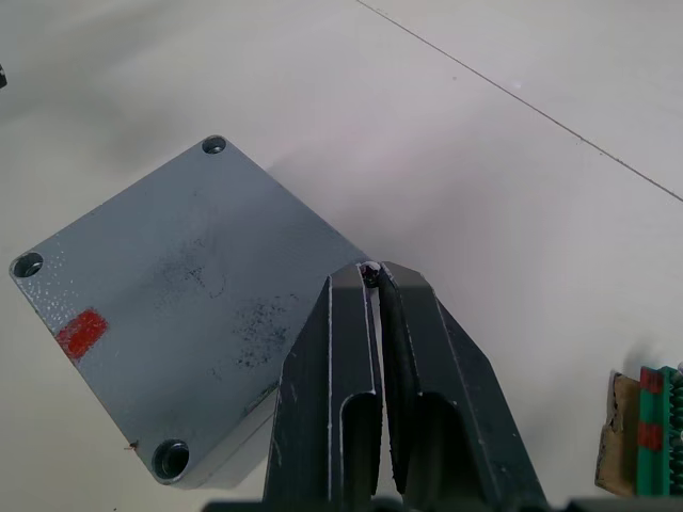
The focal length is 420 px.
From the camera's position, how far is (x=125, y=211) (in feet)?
0.407

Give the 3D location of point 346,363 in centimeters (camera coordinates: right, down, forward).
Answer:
(0.0, 1.7, 6.5)

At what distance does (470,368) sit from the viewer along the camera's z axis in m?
0.066

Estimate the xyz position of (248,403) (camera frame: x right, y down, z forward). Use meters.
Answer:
(-0.022, 0.035, 0.097)

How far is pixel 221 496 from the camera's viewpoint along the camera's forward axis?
0.126 m

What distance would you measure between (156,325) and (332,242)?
5.1 cm

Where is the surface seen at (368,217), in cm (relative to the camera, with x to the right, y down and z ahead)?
(1.1, -1.6, 18.3)

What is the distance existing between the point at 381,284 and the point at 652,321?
0.125m

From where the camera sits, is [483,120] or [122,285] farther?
[483,120]

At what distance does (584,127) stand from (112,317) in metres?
0.227

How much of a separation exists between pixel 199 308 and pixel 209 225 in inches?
1.03

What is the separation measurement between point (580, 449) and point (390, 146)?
0.482ft

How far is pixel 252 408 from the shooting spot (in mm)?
96

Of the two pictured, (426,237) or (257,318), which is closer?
(257,318)

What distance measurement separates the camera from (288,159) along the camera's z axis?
20.2 cm

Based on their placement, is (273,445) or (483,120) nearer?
(273,445)

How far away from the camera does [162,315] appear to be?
10.8 cm

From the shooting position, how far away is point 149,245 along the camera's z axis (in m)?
0.118

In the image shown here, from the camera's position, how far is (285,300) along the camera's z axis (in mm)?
110

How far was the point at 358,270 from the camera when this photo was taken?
0.100 metres

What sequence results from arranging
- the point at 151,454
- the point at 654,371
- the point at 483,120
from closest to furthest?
1. the point at 151,454
2. the point at 654,371
3. the point at 483,120

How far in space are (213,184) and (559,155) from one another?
0.541ft

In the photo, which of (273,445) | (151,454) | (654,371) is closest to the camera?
(273,445)
